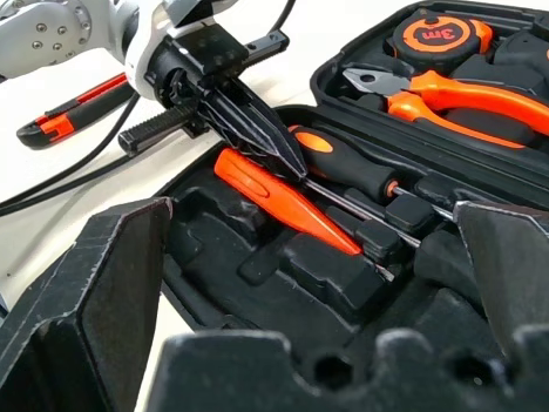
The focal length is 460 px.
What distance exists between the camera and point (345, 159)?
25.3cm

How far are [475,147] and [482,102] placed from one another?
0.040 meters

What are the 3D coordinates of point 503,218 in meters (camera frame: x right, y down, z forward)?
(0.041, 0.002, 0.083)

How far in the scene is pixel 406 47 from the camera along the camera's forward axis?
306 millimetres

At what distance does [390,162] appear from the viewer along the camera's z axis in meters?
0.246

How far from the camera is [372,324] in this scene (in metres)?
0.201

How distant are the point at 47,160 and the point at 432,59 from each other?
309 mm

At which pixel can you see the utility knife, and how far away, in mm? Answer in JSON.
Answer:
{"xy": [65, 122], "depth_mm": 401}

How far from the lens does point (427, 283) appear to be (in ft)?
0.662

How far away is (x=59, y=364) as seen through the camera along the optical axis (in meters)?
0.061

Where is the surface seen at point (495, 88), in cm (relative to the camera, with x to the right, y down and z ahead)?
(12.2, -6.5, 25.3)

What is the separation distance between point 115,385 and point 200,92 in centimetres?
21.3

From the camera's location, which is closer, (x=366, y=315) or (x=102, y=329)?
(x=102, y=329)

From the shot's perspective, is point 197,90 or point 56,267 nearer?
point 56,267

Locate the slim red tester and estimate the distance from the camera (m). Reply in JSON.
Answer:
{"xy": [289, 209], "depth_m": 0.242}

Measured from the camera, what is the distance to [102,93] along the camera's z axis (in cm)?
42.2

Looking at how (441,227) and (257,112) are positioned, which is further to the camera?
(257,112)

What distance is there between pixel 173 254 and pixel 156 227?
17.2 cm

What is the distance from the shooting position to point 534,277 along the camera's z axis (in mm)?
74
